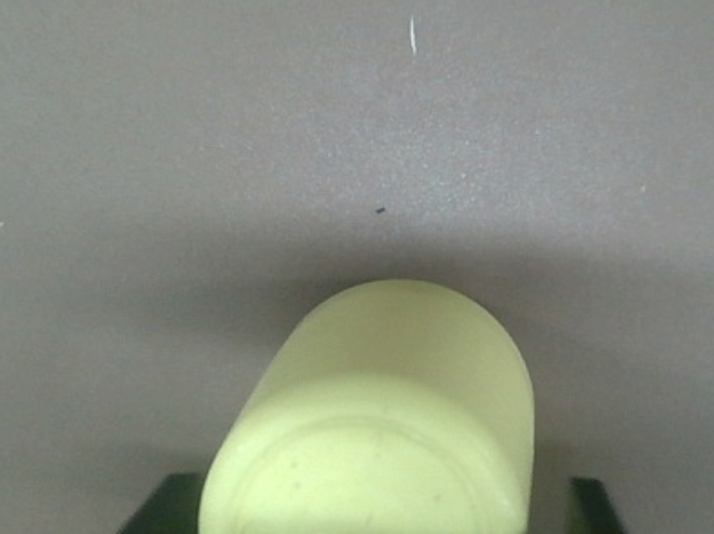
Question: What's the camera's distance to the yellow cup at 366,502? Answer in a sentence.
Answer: The camera is separated from the yellow cup at 366,502 by 0.115 meters.

